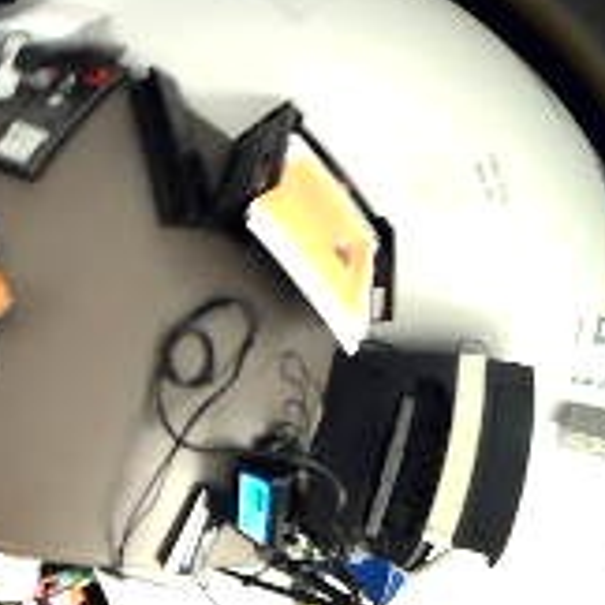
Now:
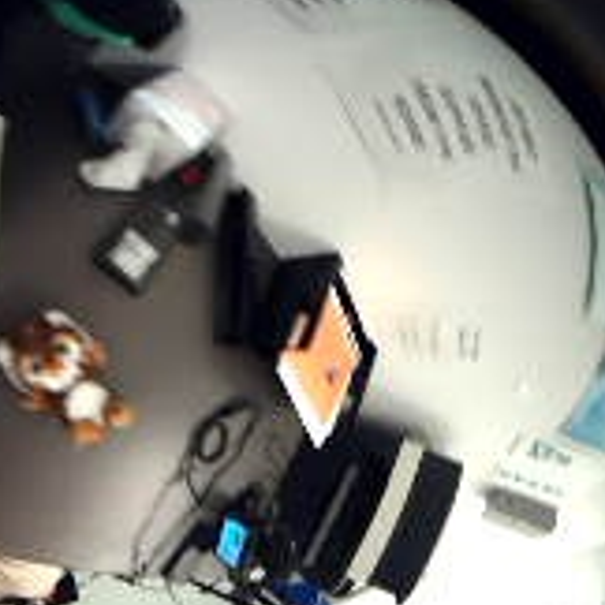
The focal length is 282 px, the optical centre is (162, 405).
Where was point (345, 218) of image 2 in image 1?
[273, 57]
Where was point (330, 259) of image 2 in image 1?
[283, 110]
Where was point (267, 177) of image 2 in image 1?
[176, 55]
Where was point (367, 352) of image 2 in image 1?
[382, 230]
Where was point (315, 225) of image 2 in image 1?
[249, 80]
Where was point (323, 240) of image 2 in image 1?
[267, 95]
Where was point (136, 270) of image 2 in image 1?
[25, 154]
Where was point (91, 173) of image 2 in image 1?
out of view
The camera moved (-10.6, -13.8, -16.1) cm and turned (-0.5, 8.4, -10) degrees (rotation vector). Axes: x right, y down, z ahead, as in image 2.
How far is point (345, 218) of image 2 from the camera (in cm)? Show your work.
Match in image 1: (273, 57)
Lens distortion: too large to triangulate
Depth ≈ 37.7 cm
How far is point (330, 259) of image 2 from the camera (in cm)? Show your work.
Match in image 1: (283, 110)
Lens distortion: too large to triangulate
Depth ≈ 46.1 cm
